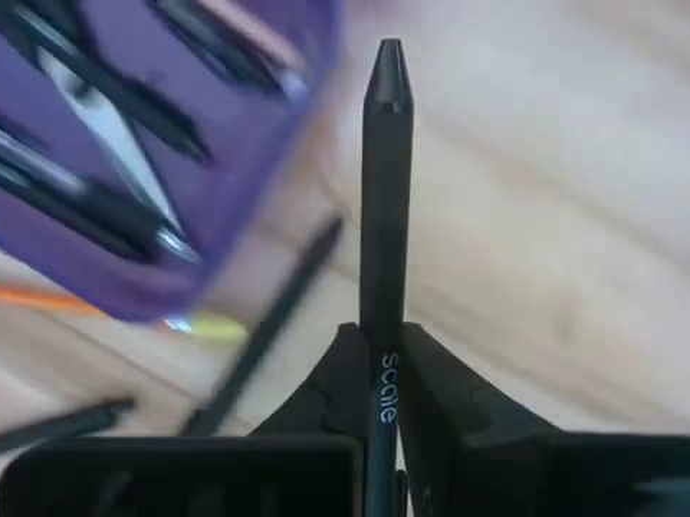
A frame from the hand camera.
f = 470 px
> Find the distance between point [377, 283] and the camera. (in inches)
The depth of point [377, 283] is 3.7 in.
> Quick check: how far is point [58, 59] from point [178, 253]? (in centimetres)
Measured in 3D, the distance from point [58, 59] to point [178, 253] is 8.9 cm.
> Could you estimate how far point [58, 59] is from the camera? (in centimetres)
Point [58, 59] is at a depth of 18.1 cm.
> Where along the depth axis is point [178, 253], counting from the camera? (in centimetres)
Point [178, 253] is at a depth of 19.0 cm.
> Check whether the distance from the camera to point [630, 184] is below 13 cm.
No
